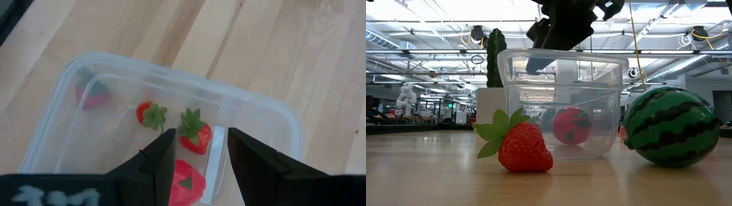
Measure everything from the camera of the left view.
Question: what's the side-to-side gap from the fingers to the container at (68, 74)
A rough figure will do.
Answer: left by 3 in

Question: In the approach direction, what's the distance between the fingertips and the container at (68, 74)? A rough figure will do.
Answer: 1 in

